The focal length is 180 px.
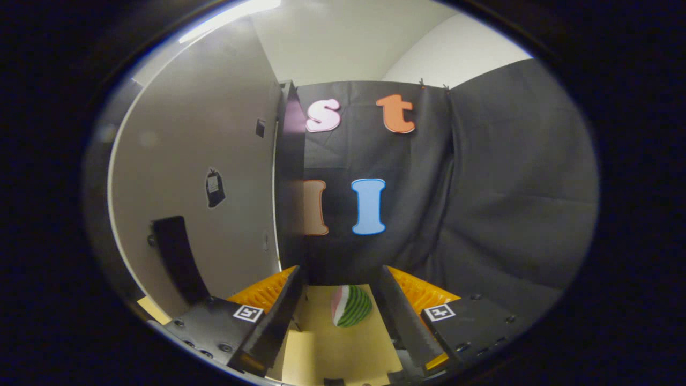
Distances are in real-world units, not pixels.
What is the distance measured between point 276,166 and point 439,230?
86.8 centimetres

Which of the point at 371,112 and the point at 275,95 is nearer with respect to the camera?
the point at 275,95

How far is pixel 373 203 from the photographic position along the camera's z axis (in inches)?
33.45

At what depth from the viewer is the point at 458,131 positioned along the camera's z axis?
0.76m

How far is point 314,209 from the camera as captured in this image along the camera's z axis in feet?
2.76

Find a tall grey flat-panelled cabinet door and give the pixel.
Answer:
[198, 176]

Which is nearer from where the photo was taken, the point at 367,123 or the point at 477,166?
the point at 477,166

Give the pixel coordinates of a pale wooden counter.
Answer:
(343, 348)

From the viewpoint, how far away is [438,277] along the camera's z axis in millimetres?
807

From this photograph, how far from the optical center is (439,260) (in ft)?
2.70

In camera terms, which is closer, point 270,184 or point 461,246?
point 270,184

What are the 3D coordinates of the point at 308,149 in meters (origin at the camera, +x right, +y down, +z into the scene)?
(-0.201, -0.298, 0.861)

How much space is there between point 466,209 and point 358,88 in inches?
38.23

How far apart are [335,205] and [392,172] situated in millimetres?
340

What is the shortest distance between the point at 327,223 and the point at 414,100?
3.075 feet

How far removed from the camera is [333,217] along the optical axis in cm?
86.1

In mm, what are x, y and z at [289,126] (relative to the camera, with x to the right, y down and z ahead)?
(-163, -237, 434)

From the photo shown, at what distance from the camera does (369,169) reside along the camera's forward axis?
2.774 ft

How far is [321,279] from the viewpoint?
88.9cm

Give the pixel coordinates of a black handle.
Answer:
(176, 257)
